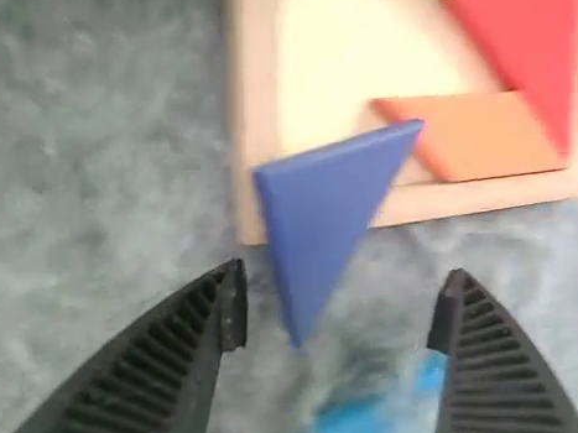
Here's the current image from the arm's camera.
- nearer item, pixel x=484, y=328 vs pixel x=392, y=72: Pixel x=484, y=328
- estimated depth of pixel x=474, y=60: 165 mm
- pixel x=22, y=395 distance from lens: 132 mm
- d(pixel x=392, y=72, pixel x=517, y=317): 98 mm
